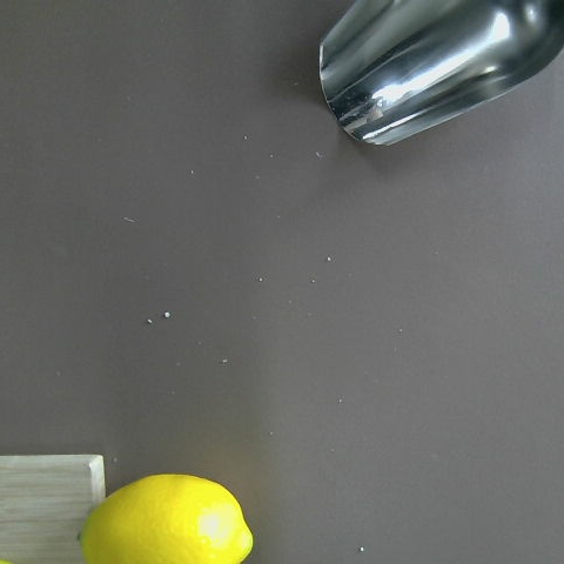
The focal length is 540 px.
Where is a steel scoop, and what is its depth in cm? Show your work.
Pixel: (449, 59)
Edges: (319, 72), (537, 72)
Size in pixels = 537 - 319 = 218 px
Real size ≈ 12.2 cm
Distance = focal length * real size / size in pixels = 540 * 12.2 / 218 = 30.2 cm
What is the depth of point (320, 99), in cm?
32.8
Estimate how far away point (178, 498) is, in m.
0.295
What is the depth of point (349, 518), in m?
0.342
